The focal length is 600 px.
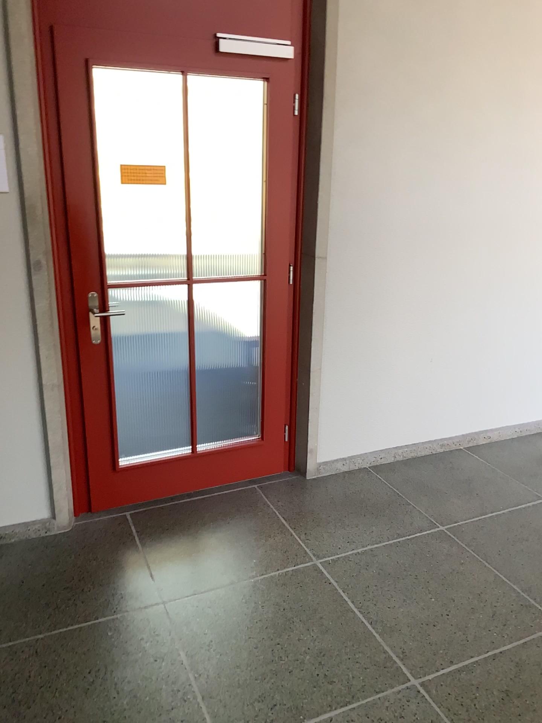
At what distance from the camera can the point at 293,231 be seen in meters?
2.92

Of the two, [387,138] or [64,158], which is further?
[387,138]

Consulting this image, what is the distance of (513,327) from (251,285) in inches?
68.1

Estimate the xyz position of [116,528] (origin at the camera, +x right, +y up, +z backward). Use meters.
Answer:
(-0.71, -0.81, -2.78)

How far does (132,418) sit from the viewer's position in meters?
2.89

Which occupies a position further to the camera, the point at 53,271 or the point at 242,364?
the point at 242,364

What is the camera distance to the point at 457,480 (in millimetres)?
3277

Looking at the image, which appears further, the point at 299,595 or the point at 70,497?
the point at 70,497

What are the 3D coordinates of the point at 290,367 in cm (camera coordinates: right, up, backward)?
(11, -7, -313)

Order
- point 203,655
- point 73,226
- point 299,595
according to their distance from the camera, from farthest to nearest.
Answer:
point 73,226 → point 299,595 → point 203,655

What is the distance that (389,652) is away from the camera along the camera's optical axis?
210 centimetres

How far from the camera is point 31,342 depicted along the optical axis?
2520mm

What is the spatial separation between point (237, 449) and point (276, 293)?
84cm

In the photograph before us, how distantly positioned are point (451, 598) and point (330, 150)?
202cm

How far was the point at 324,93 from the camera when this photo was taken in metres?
2.72

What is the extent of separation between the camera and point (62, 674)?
6.50ft

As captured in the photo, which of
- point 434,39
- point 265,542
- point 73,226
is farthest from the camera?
point 434,39

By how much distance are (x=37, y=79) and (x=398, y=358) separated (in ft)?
7.23

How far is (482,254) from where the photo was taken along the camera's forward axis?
3.39 metres

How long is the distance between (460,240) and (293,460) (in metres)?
1.51

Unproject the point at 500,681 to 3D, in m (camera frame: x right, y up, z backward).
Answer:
(0.76, -1.09, -2.00)

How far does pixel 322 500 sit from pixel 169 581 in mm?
948

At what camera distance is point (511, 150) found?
3.27m
